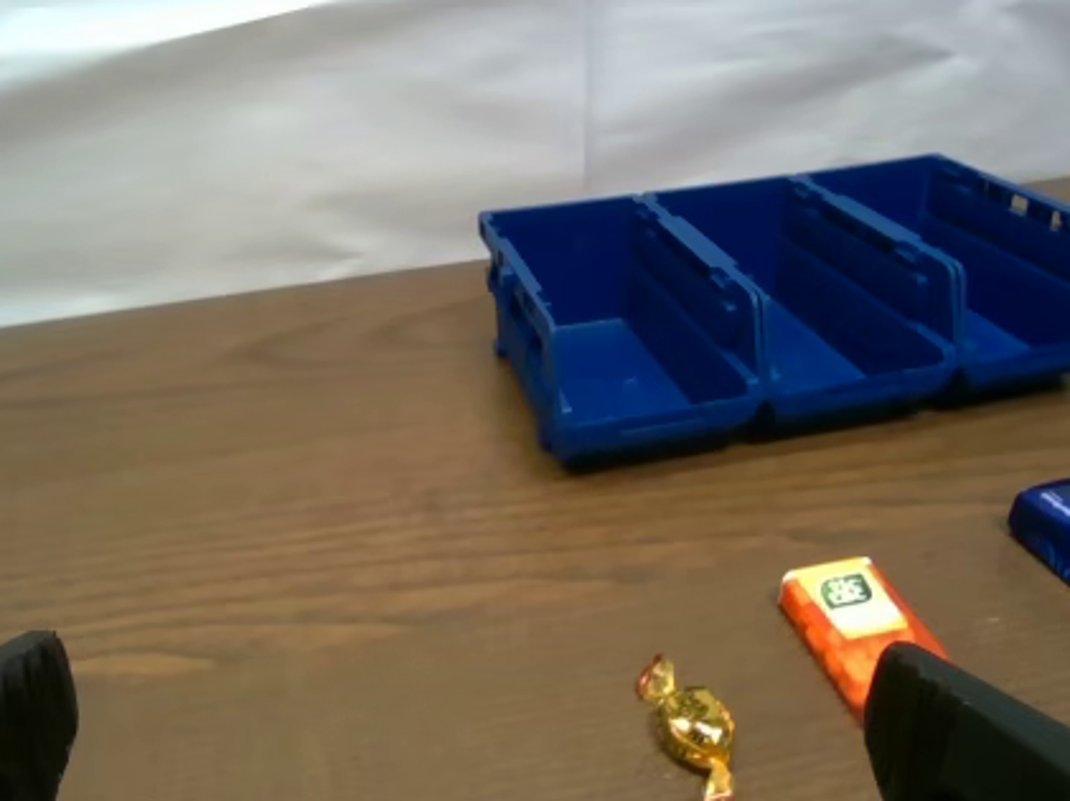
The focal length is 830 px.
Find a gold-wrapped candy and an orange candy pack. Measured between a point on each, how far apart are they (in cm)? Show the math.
Gold-wrapped candy: at (692, 715), depth ≈ 27.1 cm
Orange candy pack: at (852, 616), depth ≈ 29.4 cm
Gap in the image plane ≈ 7.0 cm
Depth gap = 29.4 - 27.1 = 2.3 cm
Total distance = sqrt(gap in the image plane^2 + depth gap^2) = sqrt(7.0^2 + 2.3^2) = 7.4 cm
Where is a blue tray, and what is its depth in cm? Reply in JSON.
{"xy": [806, 298], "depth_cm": 49.1}
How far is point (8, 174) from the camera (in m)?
0.543
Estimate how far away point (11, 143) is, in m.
0.535
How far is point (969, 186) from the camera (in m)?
0.476
